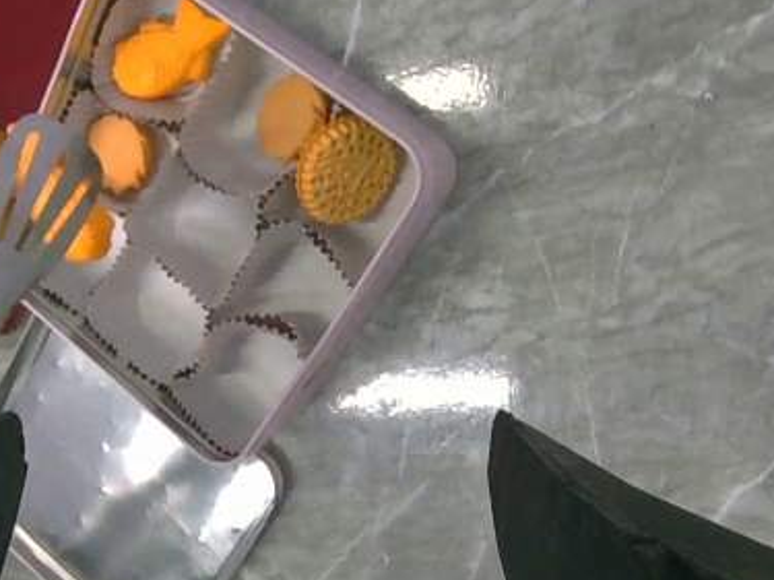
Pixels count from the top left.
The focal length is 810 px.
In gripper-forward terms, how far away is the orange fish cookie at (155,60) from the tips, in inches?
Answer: roughly 10.8 inches
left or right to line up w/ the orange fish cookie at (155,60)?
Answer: left
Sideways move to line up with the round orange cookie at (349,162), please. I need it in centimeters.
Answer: 3.4 centimeters to the right
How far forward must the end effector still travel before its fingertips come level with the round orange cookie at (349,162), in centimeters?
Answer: roughly 20.1 centimeters
